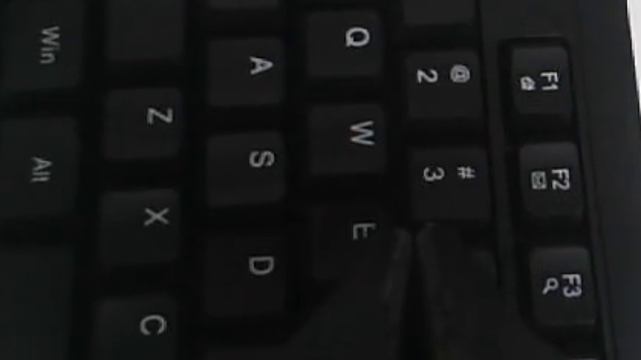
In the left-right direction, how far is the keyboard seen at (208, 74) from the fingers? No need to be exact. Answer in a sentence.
The lateral offset of the keyboard from the gripper fingertips is 0.04 meters left.
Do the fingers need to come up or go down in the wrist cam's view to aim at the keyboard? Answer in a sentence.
To point straight at the keyboard, the robot's hand shifts in its camera picture up.
